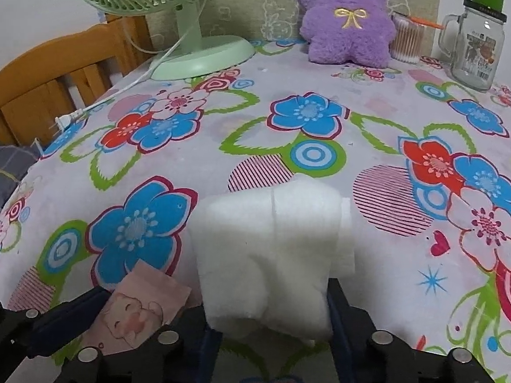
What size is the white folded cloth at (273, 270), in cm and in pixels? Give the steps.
Real size ≈ 5.8 cm
Edge pixels: (267, 187), (279, 333)
Size in pixels = sqrt((279 - 267)^2 + (333 - 187)^2) = 146 px
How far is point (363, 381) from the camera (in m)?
0.064
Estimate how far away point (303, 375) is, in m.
0.107
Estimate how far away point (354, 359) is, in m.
0.071
